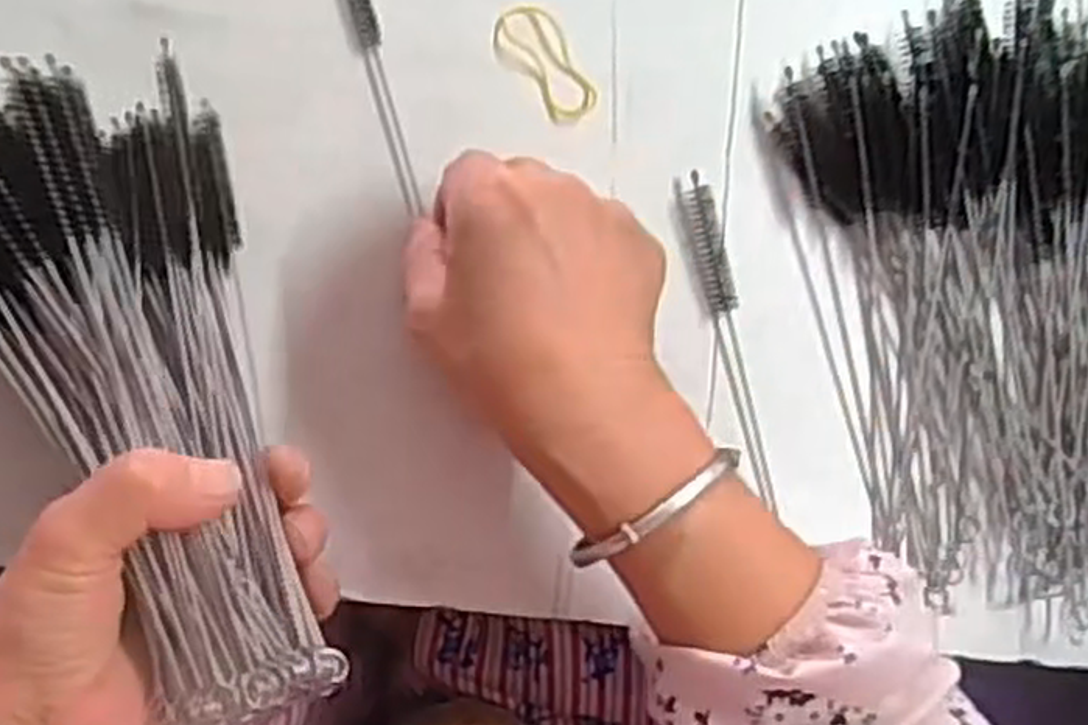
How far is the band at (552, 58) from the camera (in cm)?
43.7
